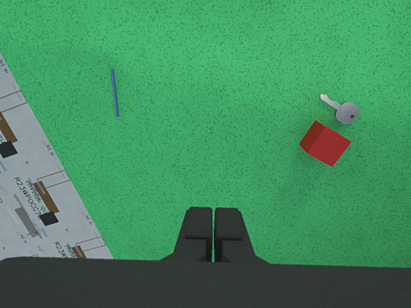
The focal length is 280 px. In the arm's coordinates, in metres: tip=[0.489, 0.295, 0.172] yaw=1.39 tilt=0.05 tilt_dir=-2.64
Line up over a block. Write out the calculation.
Block: at (324, 144)
Where the gripper would land: (218, 108)
Offset right in the picture: about 0.111 m
Offset up in the picture: about -0.028 m
Picture right, in the arm's axes = (cos(yaw), sin(yaw)) = (cos(1.39), sin(1.39)) = (0.180, 0.984)
Picture up, in the arm's axes = (-sin(yaw), cos(yaw)) = (-0.984, 0.180)
Move = offset right * picture right + offset up * picture up = 0.111 * (0.180, 0.984) + (-0.028) * (-0.984, 0.180) = (0.048, 0.104) m
New position = tip + move = (0.489, 0.295) + (0.048, 0.104) = (0.537, 0.399) m
Length of the move = sqrt(0.048^2 + 0.104^2) = 0.115 m
Lined up before the move (within 0.02 m)? 0.115 >= 0.02, so no
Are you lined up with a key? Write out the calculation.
Key: at (342, 109)
Where the gripper would land: (218, 108)
Offset right in the picture: about 0.135 m
Offset up in the picture: about 0.003 m
Picture right, in the arm's axes = (cos(yaw), sin(yaw)) = (cos(1.39), sin(1.39)) = (0.180, 0.984)
Picture up, in the arm's axes = (-sin(yaw), cos(yaw)) = (-0.984, 0.180)
Move = offset right * picture right + offset up * picture up = 0.135 * (0.180, 0.984) + 0.003 * (-0.984, 0.180) = (0.021, 0.133) m
New position = tip + move = (0.489, 0.295) + (0.021, 0.133) = (0.510, 0.428) m
Length of the move = sqrt(0.021^2 + 0.133^2) = 0.135 m
Lined up (within 0.02 m)? 0.135 >= 0.02, so no
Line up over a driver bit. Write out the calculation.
Driver bit: at (114, 92)
Where the gripper would land: (218, 108)
Offset right in the picture: about -0.116 m
Offset up in the picture: about 0.015 m
Picture right, in the arm's axes = (cos(yaw), sin(yaw)) = (cos(1.39), sin(1.39)) = (0.180, 0.984)
Picture up, in the arm's axes = (-sin(yaw), cos(yaw)) = (-0.984, 0.180)
Move = offset right * picture right + offset up * picture up = -0.116 * (0.180, 0.984) + 0.015 * (-0.984, 0.180) = (-0.036, -0.111) m
New position = tip + move = (0.489, 0.295) + (-0.036, -0.111) = (0.453, 0.184) m
Length of the move = sqrt((-0.036)^2 + (-0.111)^2) = 0.117 m
Lined up before the move (within 0.02 m)? 0.117 >= 0.02, so no
